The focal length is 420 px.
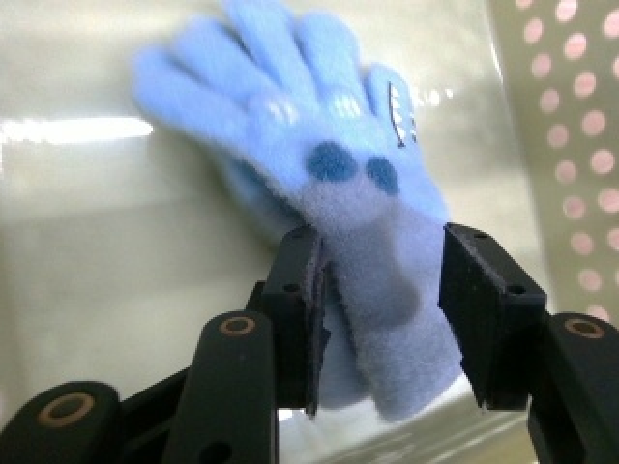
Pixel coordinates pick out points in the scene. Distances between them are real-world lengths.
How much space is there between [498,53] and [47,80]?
17.4 cm

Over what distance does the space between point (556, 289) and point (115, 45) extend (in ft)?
0.631

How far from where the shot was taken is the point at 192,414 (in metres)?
0.052

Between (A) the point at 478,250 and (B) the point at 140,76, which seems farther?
(B) the point at 140,76

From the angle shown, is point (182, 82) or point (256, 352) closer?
point (256, 352)

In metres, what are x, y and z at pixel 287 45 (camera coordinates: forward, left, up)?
(0.132, 0.007, 0.058)

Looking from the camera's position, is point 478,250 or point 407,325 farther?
point 407,325

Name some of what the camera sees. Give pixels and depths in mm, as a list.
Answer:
- glove (345,182): 116 mm

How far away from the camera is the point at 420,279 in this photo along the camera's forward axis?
0.109 metres

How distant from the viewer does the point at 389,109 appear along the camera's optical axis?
14.0 cm

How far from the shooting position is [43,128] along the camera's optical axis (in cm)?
13.1

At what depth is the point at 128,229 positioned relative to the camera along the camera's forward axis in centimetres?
13.5

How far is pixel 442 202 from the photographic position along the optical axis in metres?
0.130

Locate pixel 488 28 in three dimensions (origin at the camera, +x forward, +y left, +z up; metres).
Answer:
(0.183, -0.081, 0.093)

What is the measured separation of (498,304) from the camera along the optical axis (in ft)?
0.223

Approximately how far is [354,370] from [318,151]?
61 mm

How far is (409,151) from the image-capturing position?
0.132 m

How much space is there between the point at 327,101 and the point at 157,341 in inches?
3.58
